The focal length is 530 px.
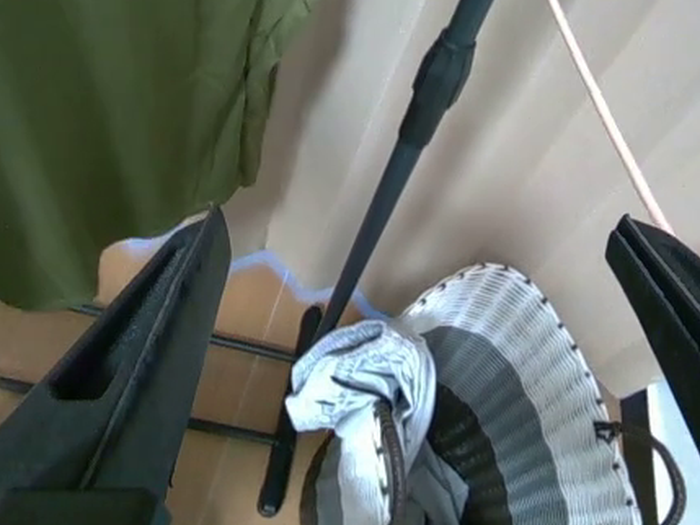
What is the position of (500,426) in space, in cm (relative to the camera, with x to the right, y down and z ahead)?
(25.1, 27.2, 87.5)

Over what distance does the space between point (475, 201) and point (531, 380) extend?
282 millimetres

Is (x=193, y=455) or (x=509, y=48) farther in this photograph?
(x=193, y=455)

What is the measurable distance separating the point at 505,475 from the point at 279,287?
54.9cm

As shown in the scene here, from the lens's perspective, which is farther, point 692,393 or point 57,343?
point 57,343

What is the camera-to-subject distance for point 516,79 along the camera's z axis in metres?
0.597

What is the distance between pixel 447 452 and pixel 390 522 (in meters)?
0.502

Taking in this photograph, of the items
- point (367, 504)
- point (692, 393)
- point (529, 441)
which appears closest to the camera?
point (692, 393)

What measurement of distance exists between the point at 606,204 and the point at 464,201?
0.205m

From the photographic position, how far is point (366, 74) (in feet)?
2.034

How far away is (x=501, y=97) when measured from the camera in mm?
623

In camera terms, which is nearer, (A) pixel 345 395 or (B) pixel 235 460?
(A) pixel 345 395

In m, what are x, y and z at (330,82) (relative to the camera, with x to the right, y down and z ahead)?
(-0.022, -0.215, 0.639)

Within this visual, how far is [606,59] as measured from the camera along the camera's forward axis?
1.827 feet

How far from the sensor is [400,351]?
526mm

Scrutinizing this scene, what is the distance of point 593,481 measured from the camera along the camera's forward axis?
663mm

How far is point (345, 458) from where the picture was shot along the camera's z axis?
25.03 inches

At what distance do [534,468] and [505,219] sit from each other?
0.383 meters

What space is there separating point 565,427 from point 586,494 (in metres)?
0.087

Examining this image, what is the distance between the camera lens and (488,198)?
784 mm

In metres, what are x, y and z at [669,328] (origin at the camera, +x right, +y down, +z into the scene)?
(0.074, 0.015, 0.119)

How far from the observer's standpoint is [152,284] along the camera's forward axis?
118 mm

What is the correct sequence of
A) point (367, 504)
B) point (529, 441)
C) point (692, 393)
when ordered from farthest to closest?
1. point (529, 441)
2. point (367, 504)
3. point (692, 393)
